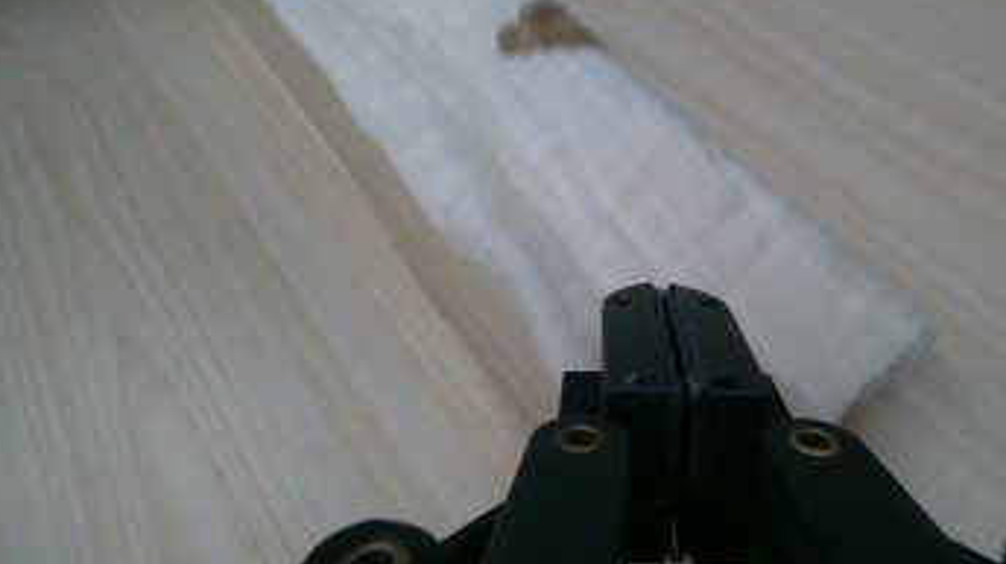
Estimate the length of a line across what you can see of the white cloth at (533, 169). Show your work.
Actual span ~ 6.1 cm
Opposite edges: (466, 251), (619, 67)
Span in the image = sqrt((619 - 466)**2 + (251 - 67)**2) = 239 px
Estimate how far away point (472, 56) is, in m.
0.174
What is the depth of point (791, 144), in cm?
17.4
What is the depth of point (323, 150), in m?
0.184
